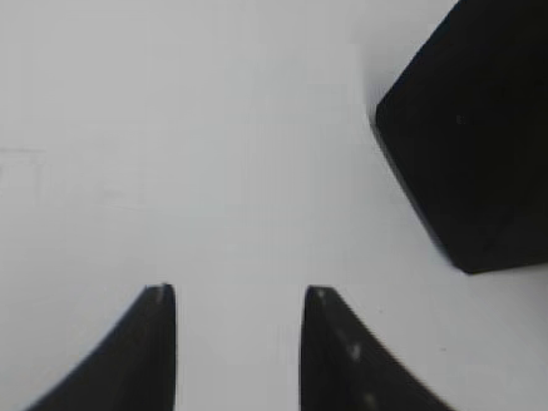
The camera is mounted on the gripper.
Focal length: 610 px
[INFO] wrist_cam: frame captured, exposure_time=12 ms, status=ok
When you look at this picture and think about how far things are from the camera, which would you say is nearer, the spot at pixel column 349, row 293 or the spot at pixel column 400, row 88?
the spot at pixel column 349, row 293
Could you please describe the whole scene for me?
The view looks onto a plain, pale grey-white surface that is mostly empty. A dark, angular object with a slightly rounded corner comes in from the right edge near the top. Two blurry dark gripper fingers reach in from the bottom of the picture.
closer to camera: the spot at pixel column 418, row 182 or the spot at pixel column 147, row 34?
the spot at pixel column 418, row 182
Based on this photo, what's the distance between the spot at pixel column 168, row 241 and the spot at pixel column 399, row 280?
14.3 centimeters
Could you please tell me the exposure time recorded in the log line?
The recorded exposure time is 12 ms.
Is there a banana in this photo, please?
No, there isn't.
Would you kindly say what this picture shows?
It shows a pale surface with a dark, angular object partly in view at the upper right and two dark gripper fingers at the bottom.
